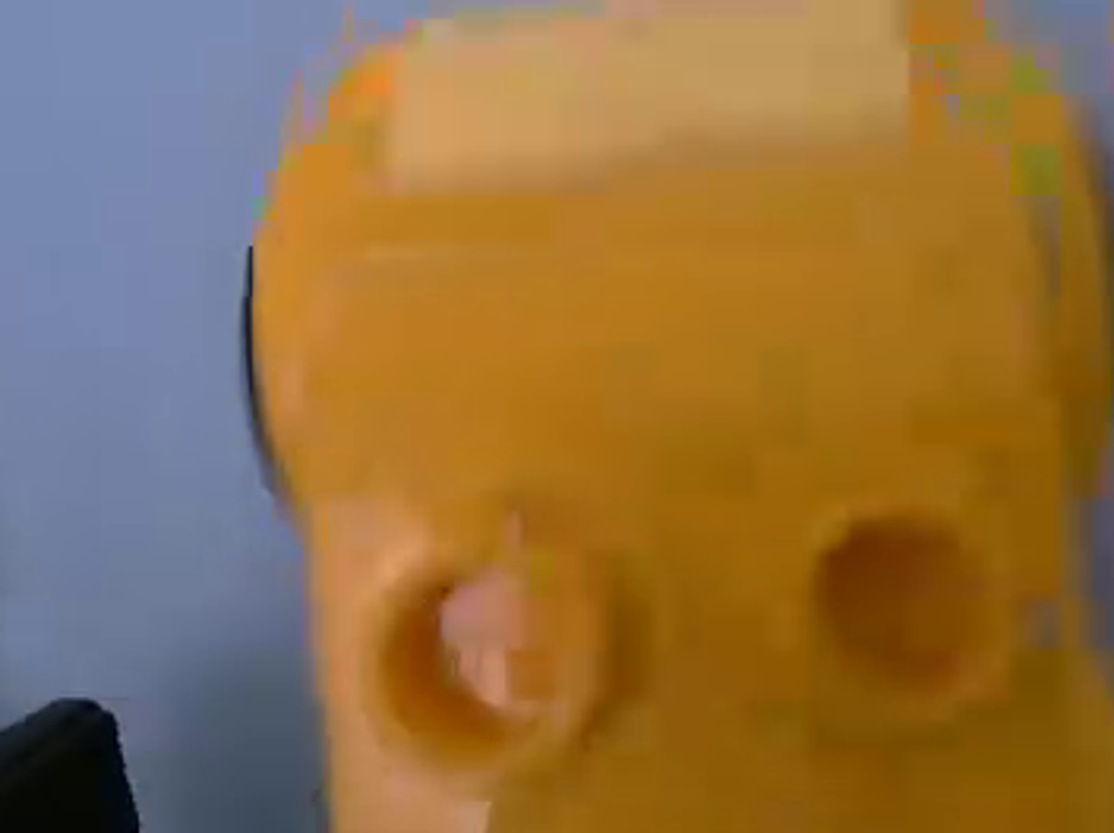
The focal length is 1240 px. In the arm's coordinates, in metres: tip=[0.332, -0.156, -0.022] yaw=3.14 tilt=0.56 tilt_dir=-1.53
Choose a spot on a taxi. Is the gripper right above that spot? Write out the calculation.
Taxi: pixel (689, 484)
Where the gripper would land: (719, 764)
Gap right in the image ≈ -0.001 m
Gap up in the image ≈ 0.022 m
Image right, in the arm's axes = (cos(yaw), sin(yaw)) = (cos(3.14), sin(3.14)) = (-1.000, 0.002)
Image up, in the arm's axes = (-sin(yaw), cos(yaw)) = (-0.002, -1.000)
Move = gap right × image right + gap up × image up = -0.001 × (-1.000, 0.002) + 0.022 × (-0.002, -1.000) = (0.001, -0.022) m
New position = tip + move = (0.332, -0.156) + (0.001, -0.022) = (0.333, -0.178) m
Length of the move = √(0.001² + (-0.022)²) = 0.022 m
Lined up (within 0.02 m)? 0.022 ≥ 0.02, so no
